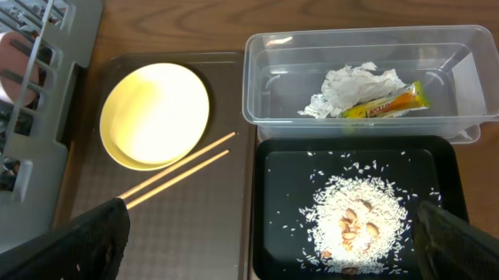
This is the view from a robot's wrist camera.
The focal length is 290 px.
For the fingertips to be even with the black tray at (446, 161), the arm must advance 26.1 cm.
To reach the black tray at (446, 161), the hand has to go right.
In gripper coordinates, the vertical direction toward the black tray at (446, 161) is down.
